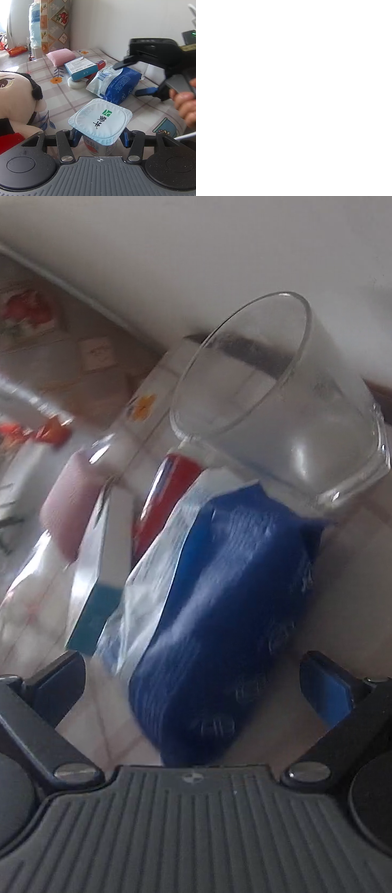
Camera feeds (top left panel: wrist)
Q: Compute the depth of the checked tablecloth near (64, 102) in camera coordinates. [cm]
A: 23.7cm
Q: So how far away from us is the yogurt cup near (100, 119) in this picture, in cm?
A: 12.3cm
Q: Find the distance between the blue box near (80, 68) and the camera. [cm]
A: 27.5cm
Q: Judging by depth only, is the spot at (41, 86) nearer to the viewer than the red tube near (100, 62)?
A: yes
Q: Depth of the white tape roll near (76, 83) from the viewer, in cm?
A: 27.4cm
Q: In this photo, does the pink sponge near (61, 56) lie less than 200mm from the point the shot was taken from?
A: no
